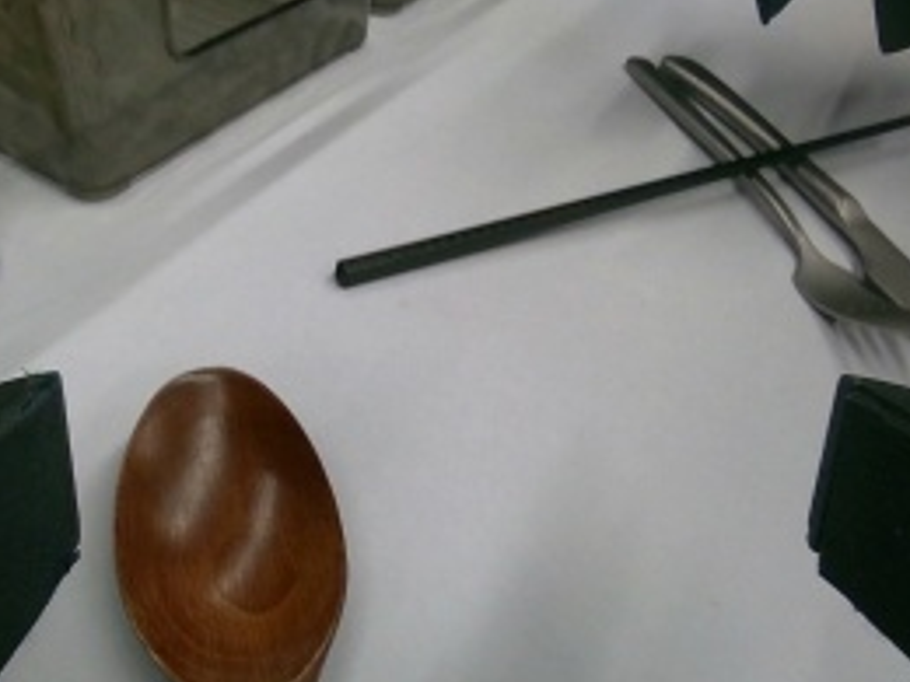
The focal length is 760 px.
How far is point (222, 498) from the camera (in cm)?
14.7
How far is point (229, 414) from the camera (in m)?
0.156
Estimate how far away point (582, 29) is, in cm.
34.2
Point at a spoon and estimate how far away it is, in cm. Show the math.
Position in the image: (232, 568)
Opposite edges: (117, 568), (344, 568)
Size in pixels = 344 - 117 = 227 px
Actual size ≈ 4.1 cm
Distance = focal length * actual size / size in pixels = 760 * 4.1 / 227 = 13.7 cm
